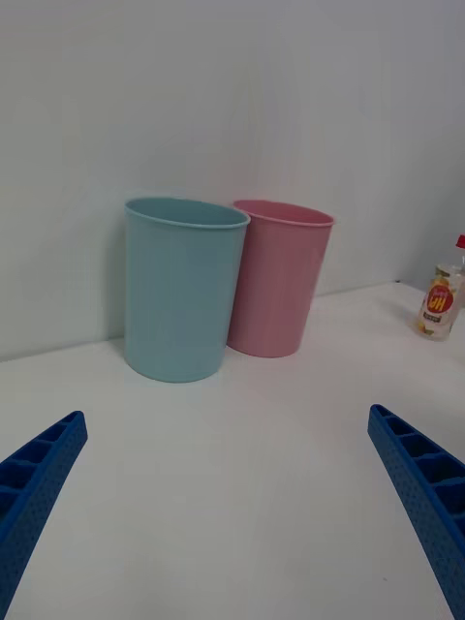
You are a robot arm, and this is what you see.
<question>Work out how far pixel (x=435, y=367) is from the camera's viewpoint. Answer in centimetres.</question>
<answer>65.5 cm</answer>
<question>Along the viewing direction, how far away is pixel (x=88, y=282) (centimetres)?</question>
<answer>53.4 cm</answer>
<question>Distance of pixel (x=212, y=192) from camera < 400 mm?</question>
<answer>nope</answer>
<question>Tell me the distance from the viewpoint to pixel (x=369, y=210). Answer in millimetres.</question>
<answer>861 mm</answer>
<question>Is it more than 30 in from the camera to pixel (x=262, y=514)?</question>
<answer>nope</answer>
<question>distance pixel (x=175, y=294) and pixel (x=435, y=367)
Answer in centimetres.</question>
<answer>47.9 cm</answer>
